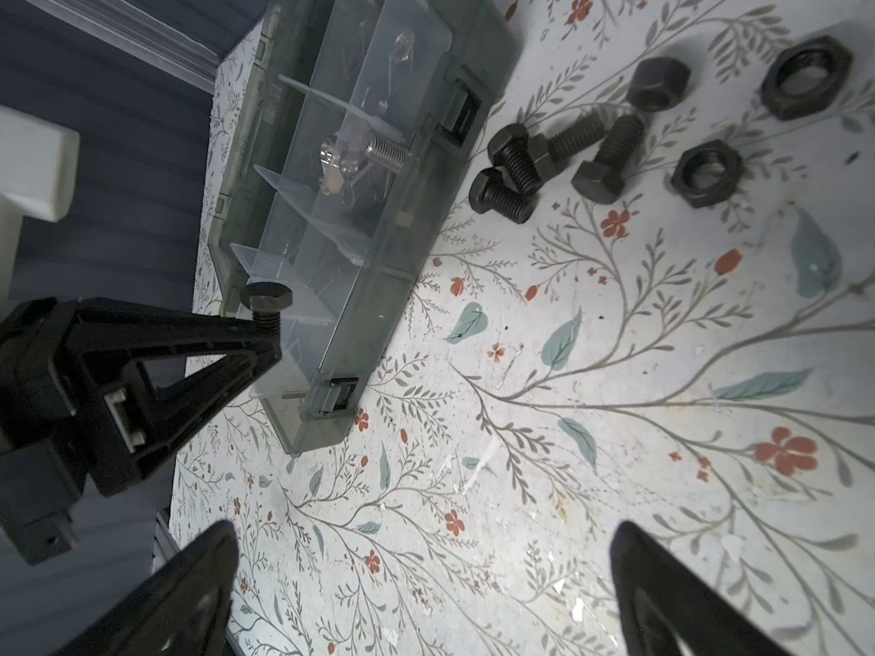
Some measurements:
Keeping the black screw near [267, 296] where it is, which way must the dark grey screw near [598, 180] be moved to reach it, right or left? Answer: left
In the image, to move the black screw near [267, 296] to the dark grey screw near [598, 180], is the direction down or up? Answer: up
